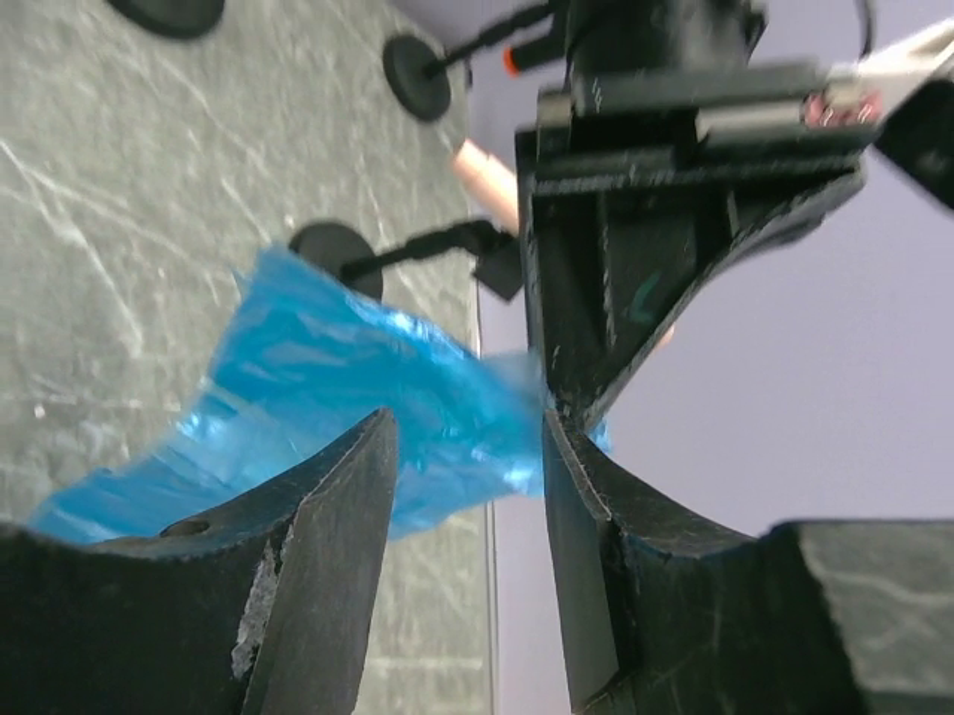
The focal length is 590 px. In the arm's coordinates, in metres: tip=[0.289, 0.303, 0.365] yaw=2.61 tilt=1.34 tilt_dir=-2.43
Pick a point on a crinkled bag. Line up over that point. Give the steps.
Crinkled bag: pixel (458, 395)
Where the gripper would land: (9, 486)
Offset right in the image ~ 0.013 m
Offset up in the image ~ 0.013 m
Image right, in the arm's axes = (cos(yaw), sin(yaw)) = (cos(2.61), sin(2.61)) = (-0.862, 0.507)
Image up, in the arm's axes = (-sin(yaw), cos(yaw)) = (-0.507, -0.862)
Move = offset right * image right + offset up * image up = 0.013 * (-0.862, 0.507) + 0.013 * (-0.507, -0.862) = (-0.018, -0.005) m
New position = tip + move = (0.289, 0.303) + (-0.018, -0.005) = (0.271, 0.298) m
Distance to move = sqrt((-0.018)**2 + (-0.005)**2) = 0.019 m
Lined up before moving (within 0.02 m)? 0.019 < 0.02, so yes
